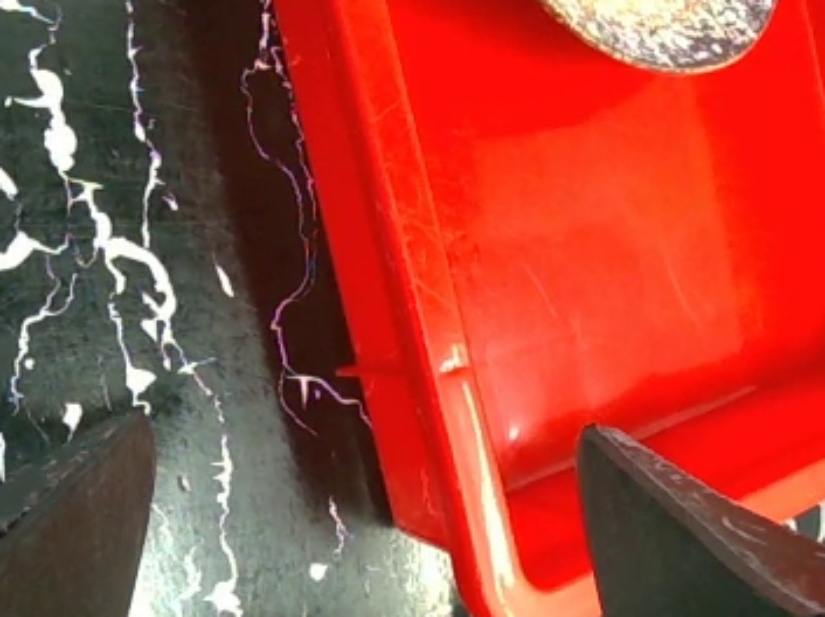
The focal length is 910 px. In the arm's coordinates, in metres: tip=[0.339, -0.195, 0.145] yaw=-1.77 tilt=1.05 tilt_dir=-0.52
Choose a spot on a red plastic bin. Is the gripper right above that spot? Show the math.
Red plastic bin: at (770, 267)
Where the gripper would land: (155, 434)
Gap right in the image ≈ 0.258 m
Gap up in the image ≈ 0.071 m
Image right, in the arm's axes = (cos(yaw), sin(yaw)) = (cos(-1.77), sin(-1.77)) = (-0.198, -0.980)
Image up, in the arm's axes = (-sin(yaw), cos(yaw)) = (0.980, -0.198)
Move = gap right × image right + gap up × image up = 0.258 × (-0.198, -0.980) + 0.071 × (0.980, -0.198) = (0.018, -0.267) m
New position = tip + move = (0.339, -0.195) + (0.018, -0.267) = (0.357, -0.462) m
Distance to move = √(0.018² + (-0.267)²) = 0.268 m
Lined up (within 0.02 m)? 0.268 ≥ 0.02, so no
